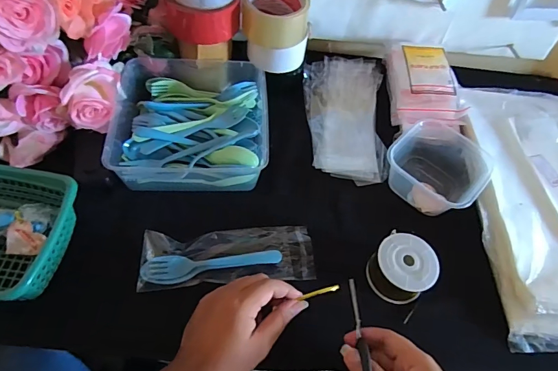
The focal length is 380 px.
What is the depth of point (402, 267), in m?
0.417
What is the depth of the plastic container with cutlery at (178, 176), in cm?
54.5
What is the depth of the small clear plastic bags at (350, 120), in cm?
59.6
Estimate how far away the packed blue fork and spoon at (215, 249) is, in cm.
45.6
